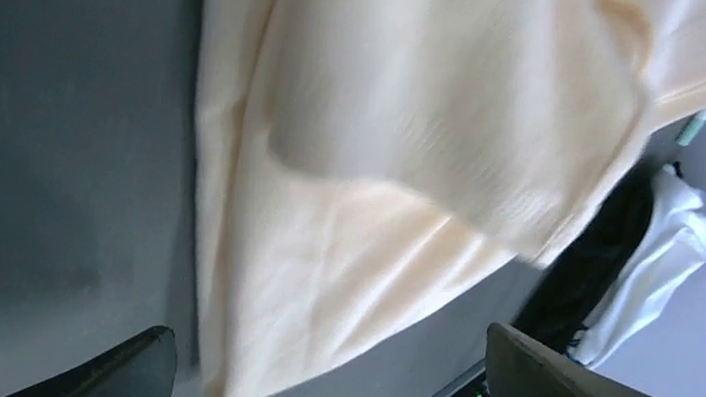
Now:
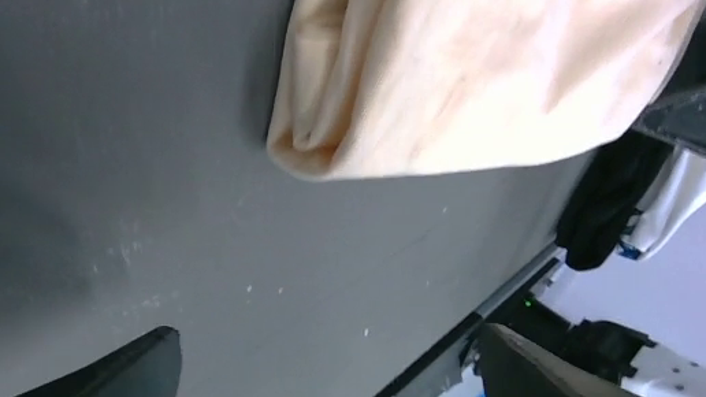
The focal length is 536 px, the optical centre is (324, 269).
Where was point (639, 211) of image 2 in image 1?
[585, 327]
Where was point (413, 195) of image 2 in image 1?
hidden
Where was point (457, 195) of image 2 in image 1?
hidden
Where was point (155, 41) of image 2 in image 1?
[147, 257]
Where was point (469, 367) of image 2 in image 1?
out of view
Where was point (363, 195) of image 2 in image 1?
hidden
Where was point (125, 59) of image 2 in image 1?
[122, 271]
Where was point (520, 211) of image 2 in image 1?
[472, 322]
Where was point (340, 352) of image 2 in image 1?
out of view
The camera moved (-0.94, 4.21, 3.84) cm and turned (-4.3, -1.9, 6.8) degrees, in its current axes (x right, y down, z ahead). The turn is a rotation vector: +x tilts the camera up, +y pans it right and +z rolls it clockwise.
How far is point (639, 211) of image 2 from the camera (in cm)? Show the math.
Same point in image 1: (585, 327)
Lens distortion: small
With the camera's turn undone = (585, 327) rotated by (4.3, 1.9, -6.8) degrees = (609, 255)
Shift in y = 255 − 211 = 44 px
Pixels from centre = 255 − 269 = -14 px
Depth = (focal length × move down − pixels from centre × move ahead) ÷ shift = (536 × 4.21 − (-14) × 3.84) ÷ 44 = (2256.56 − (-53.76)) ÷ 44 = 2310.32 ÷ 44 = 52.5 cm
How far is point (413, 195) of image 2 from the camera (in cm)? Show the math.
Same point in image 1: hidden, so can't triangulate
Depth by eye ≈ 26.7 cm
